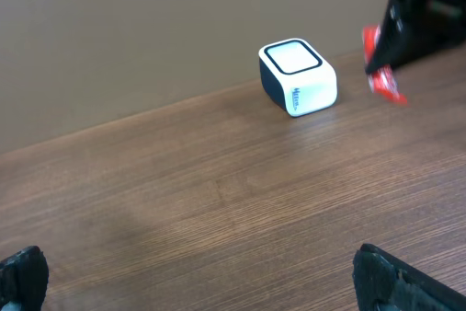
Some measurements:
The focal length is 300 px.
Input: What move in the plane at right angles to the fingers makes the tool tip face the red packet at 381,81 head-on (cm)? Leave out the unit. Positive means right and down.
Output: 19.1, -0.5
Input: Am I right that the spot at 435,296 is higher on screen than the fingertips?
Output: no
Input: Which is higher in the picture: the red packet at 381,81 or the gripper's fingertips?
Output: the red packet at 381,81
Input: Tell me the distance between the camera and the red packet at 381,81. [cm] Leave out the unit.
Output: 31.4
